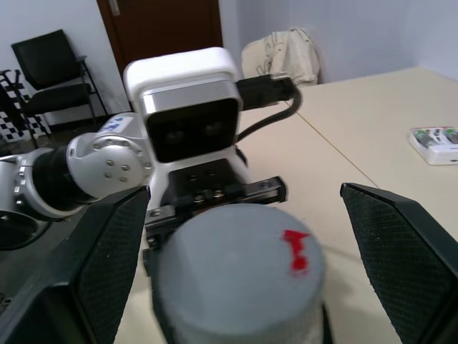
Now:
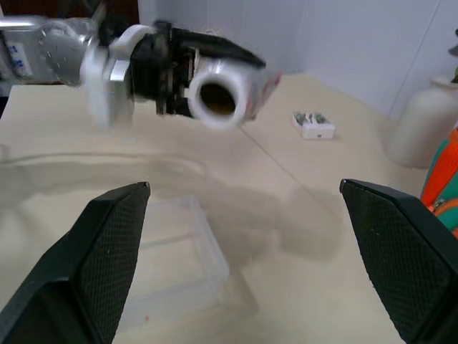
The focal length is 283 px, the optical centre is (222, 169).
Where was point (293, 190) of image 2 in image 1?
hidden
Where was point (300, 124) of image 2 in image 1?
[424, 146]
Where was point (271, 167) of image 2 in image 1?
hidden
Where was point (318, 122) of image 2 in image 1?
[451, 140]
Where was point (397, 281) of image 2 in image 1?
on the gripper
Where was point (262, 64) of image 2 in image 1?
moved
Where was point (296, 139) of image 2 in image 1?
[419, 166]
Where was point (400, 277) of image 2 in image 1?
on the gripper
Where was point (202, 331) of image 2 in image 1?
out of view
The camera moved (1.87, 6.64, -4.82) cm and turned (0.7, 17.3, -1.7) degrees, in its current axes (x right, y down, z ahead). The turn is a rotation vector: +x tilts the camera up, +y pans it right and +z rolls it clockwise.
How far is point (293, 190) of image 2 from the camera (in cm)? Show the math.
Same point in image 1: hidden, so can't triangulate
Depth by eye ~ 39.9 cm
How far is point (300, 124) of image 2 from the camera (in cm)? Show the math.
Same point in image 1: (424, 146)
Lens distortion: small
With the camera's turn undone = (424, 146) rotated by (-0.7, -17.3, 1.7) degrees = (315, 157)
Shift in y = 157 - 124 = 33 px
Pixels from centre = 157 - 169 = -12 px
Depth = (focal length * move down - pixels from centre * move ahead) / shift = (283 * 6.64 - (-12) * (-4.82)) / 33 = (1879.12 - 57.84) / 33 = 1821.28 / 33 = 55.2 cm
